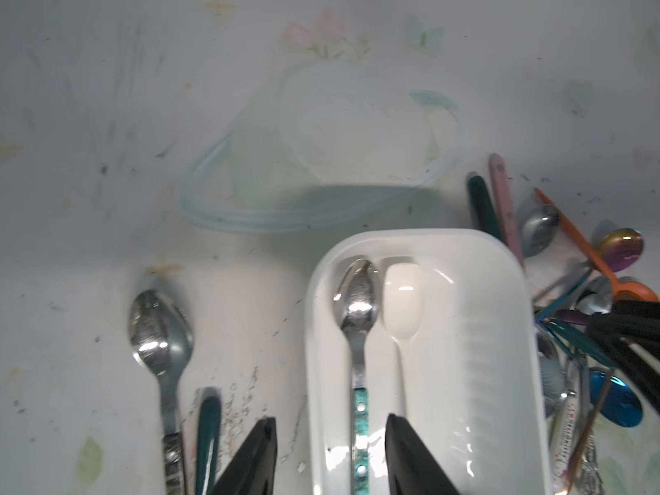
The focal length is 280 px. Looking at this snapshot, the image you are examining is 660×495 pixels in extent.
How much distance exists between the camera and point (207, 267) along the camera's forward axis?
223 mm

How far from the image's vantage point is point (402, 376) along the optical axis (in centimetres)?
23.5

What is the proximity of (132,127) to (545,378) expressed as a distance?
417mm

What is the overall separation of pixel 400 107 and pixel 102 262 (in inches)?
11.20

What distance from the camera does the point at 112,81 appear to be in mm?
229

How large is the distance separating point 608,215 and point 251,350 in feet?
1.315

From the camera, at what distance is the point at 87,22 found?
231mm

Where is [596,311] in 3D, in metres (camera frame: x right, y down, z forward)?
(0.267, 0.060, 0.273)

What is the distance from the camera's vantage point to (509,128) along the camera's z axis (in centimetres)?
29.8

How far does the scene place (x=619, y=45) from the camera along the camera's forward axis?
34.7 cm

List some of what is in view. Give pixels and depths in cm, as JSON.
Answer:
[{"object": "teal handle", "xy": [207, 427], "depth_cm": 20.0}]

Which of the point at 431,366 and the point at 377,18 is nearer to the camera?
the point at 431,366

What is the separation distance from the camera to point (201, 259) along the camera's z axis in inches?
8.76

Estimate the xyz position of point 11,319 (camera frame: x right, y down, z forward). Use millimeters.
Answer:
(-225, 47, 194)

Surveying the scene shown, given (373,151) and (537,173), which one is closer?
(373,151)

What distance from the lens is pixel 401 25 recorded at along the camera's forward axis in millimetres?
288

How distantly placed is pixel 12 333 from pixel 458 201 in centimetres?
37.2

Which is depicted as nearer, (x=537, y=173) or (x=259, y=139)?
(x=259, y=139)
